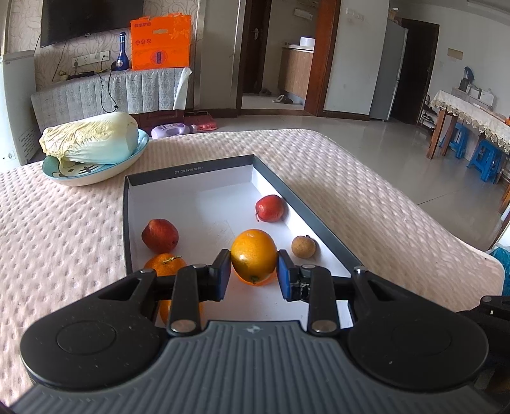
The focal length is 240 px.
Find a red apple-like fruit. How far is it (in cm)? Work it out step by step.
Position in the image: (270, 208)
Endpoints: (255, 208), (284, 208)
Size in the image = 284 - 255 = 29 px
True size ≈ 3.1 cm
Distance = focal length · true size / size in the image = 240 · 3.1 / 29 = 25.7 cm
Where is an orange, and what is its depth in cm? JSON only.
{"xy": [254, 255], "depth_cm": 13.6}
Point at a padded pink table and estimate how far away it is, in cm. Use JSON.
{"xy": [351, 178], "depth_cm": 38.3}
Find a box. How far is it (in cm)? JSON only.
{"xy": [191, 174], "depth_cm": 29.1}
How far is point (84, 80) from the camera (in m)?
1.14
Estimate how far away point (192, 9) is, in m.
1.42
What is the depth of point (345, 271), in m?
0.19
